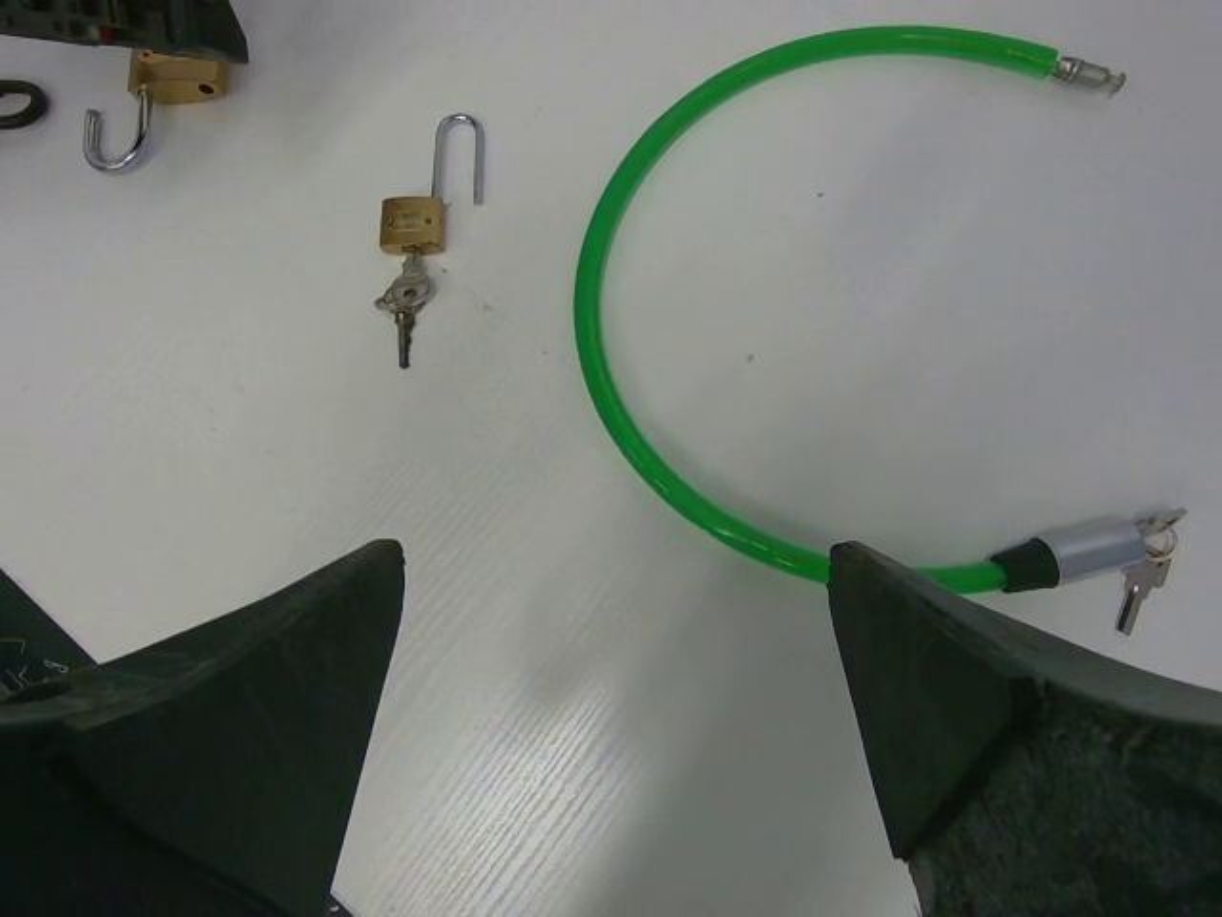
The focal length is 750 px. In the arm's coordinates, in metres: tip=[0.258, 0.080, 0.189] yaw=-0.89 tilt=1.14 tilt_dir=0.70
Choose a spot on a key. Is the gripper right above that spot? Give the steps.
Key: pixel (1142, 577)
Spot straight below the gripper: (637, 620)
Error right in the image ≈ 0.217 m
Error up in the image ≈ 0.017 m
Image right, in the arm's axes = (cos(yaw), sin(yaw)) = (cos(-0.89), sin(-0.89)) = (0.629, -0.777)
Image up, in the arm's axes = (-sin(yaw), cos(yaw)) = (0.777, 0.629)
Move = error right × image right + error up × image up = 0.217 × (0.629, -0.777) + 0.017 × (0.777, 0.629) = (0.150, -0.158) m
Goal = tip + move = (0.258, 0.080) + (0.150, -0.158) = (0.408, -0.078) m
Length of the move = √(0.150² + (-0.158)²) = 0.218 m
Lined up (within 0.02 m)? 0.218 ≥ 0.02, so no
